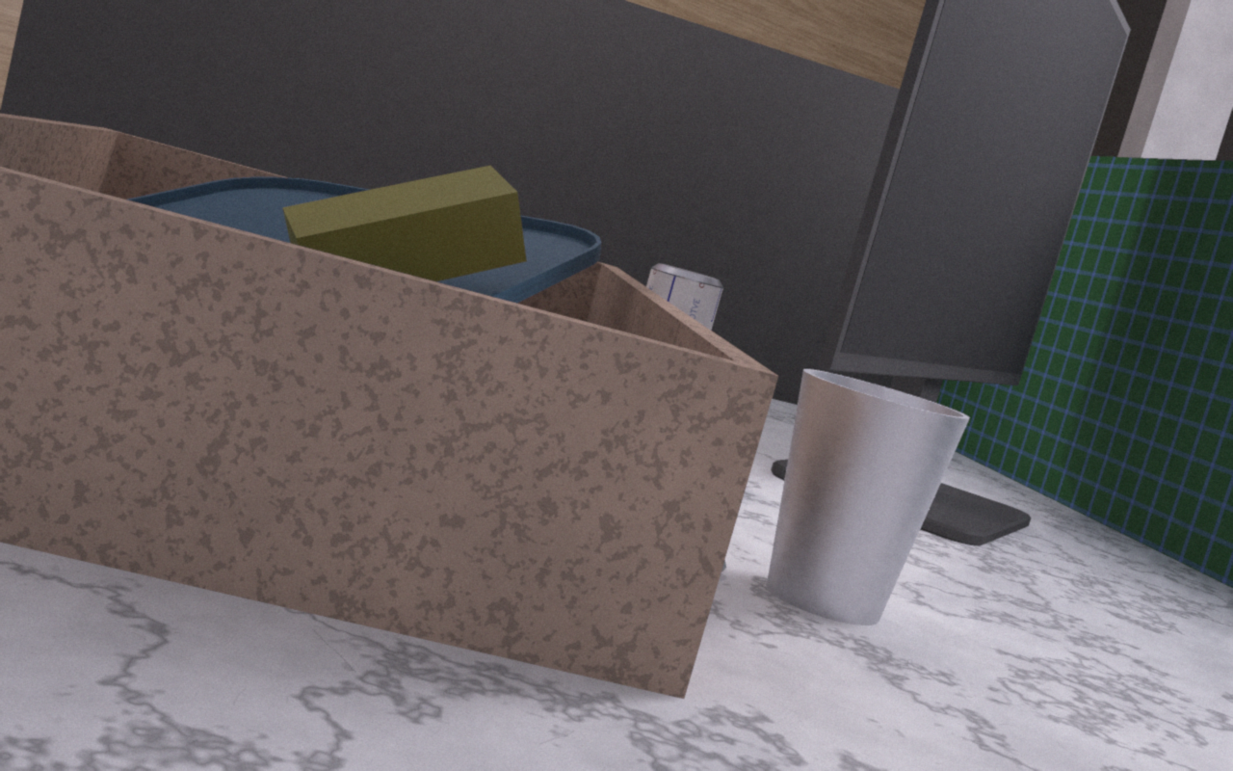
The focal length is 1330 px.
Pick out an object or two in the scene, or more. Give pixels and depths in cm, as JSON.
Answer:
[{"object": "monitor", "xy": [974, 207], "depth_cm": 97.4}, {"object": "cup", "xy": [855, 493], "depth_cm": 62.3}]

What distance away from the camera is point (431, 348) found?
0.445 m

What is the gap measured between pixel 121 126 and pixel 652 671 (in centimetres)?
109.4

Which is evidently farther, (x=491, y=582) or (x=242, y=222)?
(x=242, y=222)

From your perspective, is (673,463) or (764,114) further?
(764,114)

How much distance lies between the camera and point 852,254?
79.7cm

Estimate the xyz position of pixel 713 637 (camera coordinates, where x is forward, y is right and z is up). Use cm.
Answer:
(55.6, 4.1, -10.5)

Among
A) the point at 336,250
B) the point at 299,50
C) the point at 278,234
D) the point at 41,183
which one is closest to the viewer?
the point at 41,183

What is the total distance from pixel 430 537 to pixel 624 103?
3.557 feet

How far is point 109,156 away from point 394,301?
632mm

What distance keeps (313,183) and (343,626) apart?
0.540m

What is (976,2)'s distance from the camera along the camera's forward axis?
2.738 feet

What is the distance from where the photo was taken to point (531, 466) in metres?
0.454

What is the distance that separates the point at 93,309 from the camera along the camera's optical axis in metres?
0.433

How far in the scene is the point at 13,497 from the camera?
0.440 meters

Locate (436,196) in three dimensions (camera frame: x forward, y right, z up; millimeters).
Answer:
(679, -92, 97)

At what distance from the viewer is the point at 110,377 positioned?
0.437 m

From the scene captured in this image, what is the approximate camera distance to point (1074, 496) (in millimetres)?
1318
